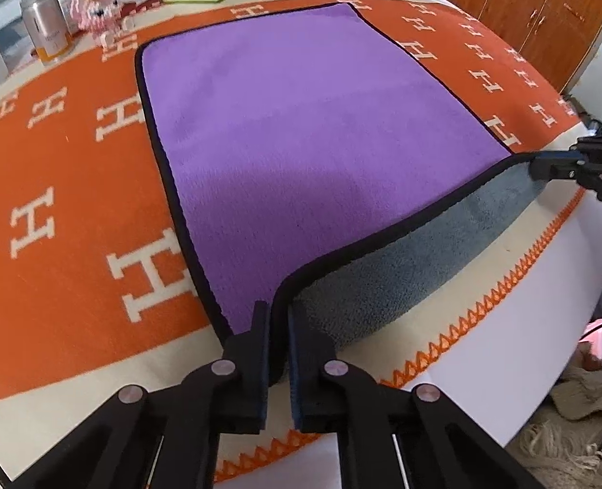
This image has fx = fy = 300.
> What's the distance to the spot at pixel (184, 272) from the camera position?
Approximately 15.6 cm.
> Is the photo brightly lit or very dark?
Brightly lit
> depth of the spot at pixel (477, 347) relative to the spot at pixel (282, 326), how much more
Approximately 3.8 cm.
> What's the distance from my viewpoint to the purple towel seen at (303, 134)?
Approximately 20.1 cm.
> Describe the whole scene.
A purple cloth or mat with black edging lies on an orange and cream cloth with an H pattern. Black gripper fingers in the foreground hold its near edge, which is folded up to show a grey underside, while another dark gripper is at the right edge. A can stands in the upper left, and wooden cabinet doors are visible in the upper right.
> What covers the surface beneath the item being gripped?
It is covered by an orange and cream cloth patterned with the letter H.
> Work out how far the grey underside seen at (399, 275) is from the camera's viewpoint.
Approximately 14.8 cm.
